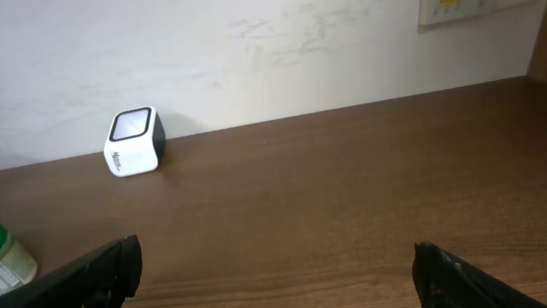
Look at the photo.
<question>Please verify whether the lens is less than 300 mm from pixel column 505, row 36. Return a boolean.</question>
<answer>false</answer>
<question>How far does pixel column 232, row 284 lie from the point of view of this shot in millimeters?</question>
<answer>Roughly 283 mm.</answer>
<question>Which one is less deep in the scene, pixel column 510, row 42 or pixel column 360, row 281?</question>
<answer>Pixel column 360, row 281, by the look of it.</answer>
